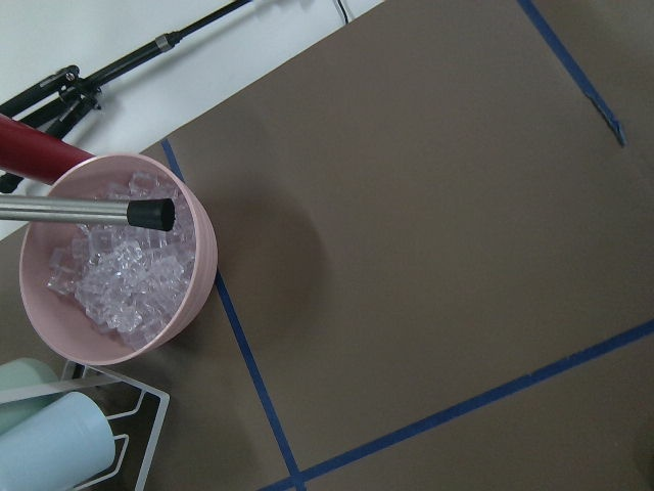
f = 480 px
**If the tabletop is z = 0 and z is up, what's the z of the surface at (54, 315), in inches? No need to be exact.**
3

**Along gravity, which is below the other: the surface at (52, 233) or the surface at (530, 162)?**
surface at (530, 162)

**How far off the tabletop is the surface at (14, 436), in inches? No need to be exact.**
6

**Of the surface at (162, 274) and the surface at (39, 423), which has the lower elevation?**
surface at (162, 274)

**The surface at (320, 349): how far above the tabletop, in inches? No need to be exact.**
0

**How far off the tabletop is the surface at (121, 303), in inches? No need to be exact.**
2

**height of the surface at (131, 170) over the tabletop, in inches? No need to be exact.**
3

